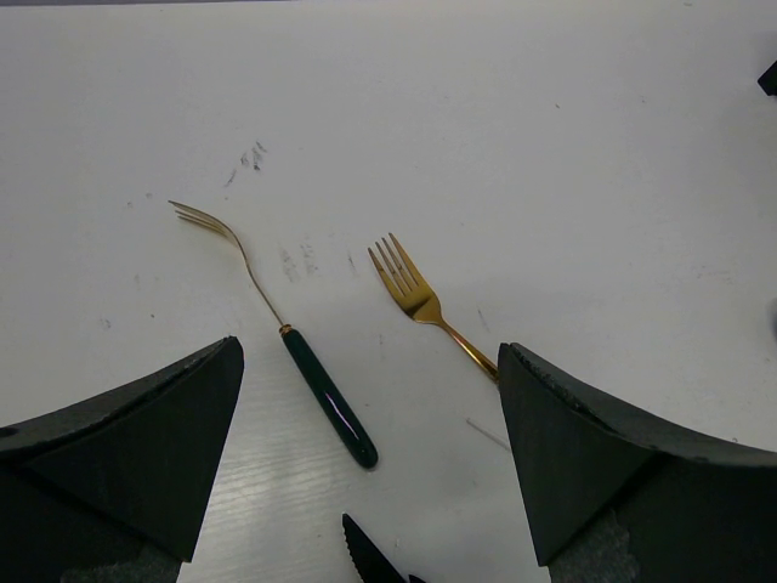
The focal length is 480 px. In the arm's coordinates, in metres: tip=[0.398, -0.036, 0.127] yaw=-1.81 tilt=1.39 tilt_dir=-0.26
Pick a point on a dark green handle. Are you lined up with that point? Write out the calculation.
Dark green handle: pixel (333, 403)
Going straight down, the gripper lands at: (354, 430)
Gap right in the image ≈ -0.012 m
Gap up in the image ≈ 0.014 m
Image right, in the arm's axes = (cos(yaw), sin(yaw)) = (cos(-1.81), sin(-1.81)) = (-0.237, -0.972)
Image up, in the arm's axes = (-sin(yaw), cos(yaw)) = (0.972, -0.237)
Move = gap right * image right + gap up * image up = -0.012 * (-0.237, -0.972) + 0.014 * (0.972, -0.237) = (0.016, 0.008) m
New position = tip + move = (0.398, -0.036) + (0.016, 0.008) = (0.414, -0.028) m
Length of the move = sqrt(0.016^2 + 0.008^2) = 0.018 m
Lined up (within 0.02 m)? 0.018 < 0.02, so yes
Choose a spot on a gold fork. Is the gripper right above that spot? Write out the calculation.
Gold fork: pixel (406, 284)
Going straight down, the gripper lands at: (354, 430)
Gap right in the image ≈ 0.028 m
Gap up in the image ≈ 0.089 m
Image right, in the arm's axes = (cos(yaw), sin(yaw)) = (cos(-1.81), sin(-1.81)) = (-0.237, -0.972)
Image up, in the arm's axes = (-sin(yaw), cos(yaw)) = (0.972, -0.237)
Move = gap right * image right + gap up * image up = 0.028 * (-0.237, -0.972) + 0.089 * (0.972, -0.237) = (0.080, -0.048) m
New position = tip + move = (0.398, -0.036) + (0.080, -0.048) = (0.478, -0.084) m
Length of the move = sqrt(0.080^2 + (-0.048)^2) = 0.093 m
Lined up (within 0.02 m)? 0.093 >= 0.02, so no
